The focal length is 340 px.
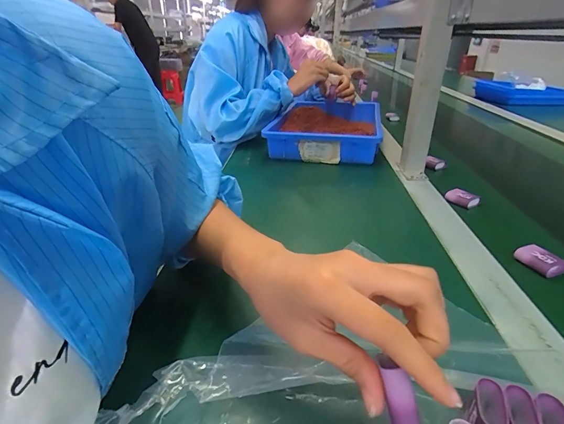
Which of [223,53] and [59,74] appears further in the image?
[223,53]

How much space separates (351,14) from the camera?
237.6cm

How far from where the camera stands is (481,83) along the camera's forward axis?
1381 millimetres

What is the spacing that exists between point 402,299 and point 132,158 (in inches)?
6.75

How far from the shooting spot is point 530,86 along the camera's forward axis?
126.0cm

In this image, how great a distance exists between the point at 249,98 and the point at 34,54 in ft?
2.36

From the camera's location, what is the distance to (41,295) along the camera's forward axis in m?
0.16

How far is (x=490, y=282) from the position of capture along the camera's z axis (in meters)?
0.37

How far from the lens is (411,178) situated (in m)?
0.64

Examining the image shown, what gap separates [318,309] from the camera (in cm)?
19.0

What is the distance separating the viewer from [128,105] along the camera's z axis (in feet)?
0.61

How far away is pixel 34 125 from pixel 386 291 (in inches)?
7.28

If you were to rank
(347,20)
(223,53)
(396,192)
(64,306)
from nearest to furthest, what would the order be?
(64,306) → (396,192) → (223,53) → (347,20)

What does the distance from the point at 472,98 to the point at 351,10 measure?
1.42 m

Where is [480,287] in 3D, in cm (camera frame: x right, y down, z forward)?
(21.5, 8.1, 36.6)

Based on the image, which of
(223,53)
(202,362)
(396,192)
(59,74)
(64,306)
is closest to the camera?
(59,74)

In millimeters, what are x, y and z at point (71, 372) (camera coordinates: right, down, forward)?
(-114, 87, 183)

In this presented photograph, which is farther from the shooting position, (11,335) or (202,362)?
(202,362)

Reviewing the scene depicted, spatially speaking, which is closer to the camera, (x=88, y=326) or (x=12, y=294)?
(x=12, y=294)

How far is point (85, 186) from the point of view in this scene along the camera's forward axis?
171 millimetres

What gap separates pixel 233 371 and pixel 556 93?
1.51m

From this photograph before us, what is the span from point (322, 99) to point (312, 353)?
3.096 feet

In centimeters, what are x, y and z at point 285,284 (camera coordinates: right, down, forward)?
(0.2, 4.5, 20.8)
